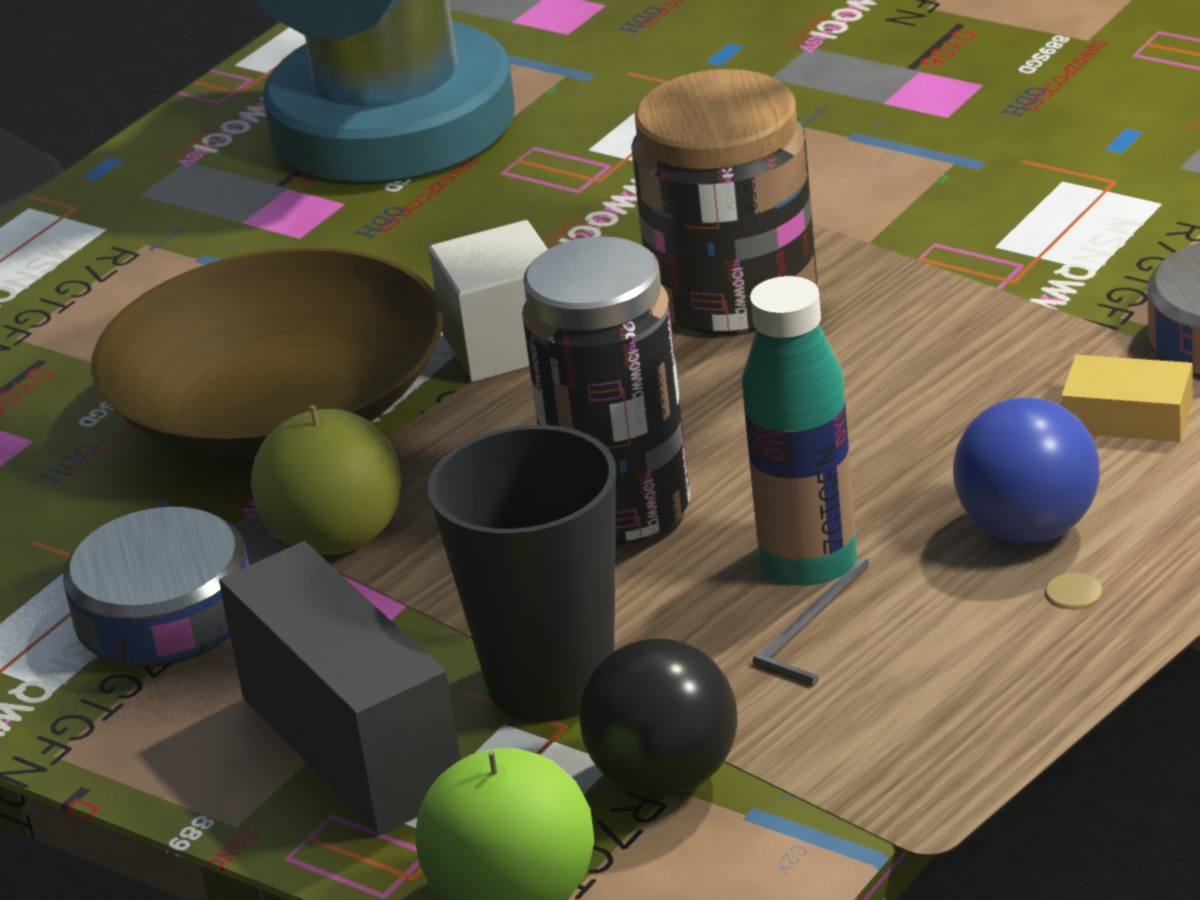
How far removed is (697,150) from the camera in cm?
169.9

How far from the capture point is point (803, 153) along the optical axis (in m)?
1.730

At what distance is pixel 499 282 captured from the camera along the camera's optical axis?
1.722 m

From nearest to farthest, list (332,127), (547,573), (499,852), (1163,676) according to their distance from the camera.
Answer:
(499,852), (547,573), (332,127), (1163,676)

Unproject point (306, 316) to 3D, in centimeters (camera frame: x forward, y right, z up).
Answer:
(179.1, -15.3, 6.9)

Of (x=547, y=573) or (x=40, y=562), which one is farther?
(x=40, y=562)

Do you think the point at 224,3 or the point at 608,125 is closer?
the point at 608,125

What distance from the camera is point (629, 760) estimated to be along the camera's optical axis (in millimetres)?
1424

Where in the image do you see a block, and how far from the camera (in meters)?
[1130, 397], 1.634 meters

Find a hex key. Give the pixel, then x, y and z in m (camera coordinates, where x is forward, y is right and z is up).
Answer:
(800, 623), at (1.544, 0.090, -0.078)

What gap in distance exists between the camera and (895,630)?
1.539 metres

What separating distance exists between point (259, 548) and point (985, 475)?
352 millimetres

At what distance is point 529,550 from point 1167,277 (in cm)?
41.6

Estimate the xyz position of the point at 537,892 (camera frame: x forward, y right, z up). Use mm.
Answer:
(1371, -25, -176)

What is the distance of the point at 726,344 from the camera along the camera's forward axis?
1.752m

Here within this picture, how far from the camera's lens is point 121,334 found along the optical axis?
175.5 cm

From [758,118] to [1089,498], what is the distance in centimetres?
28.2

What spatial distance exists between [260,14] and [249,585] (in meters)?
2.252

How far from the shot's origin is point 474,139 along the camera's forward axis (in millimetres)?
1936
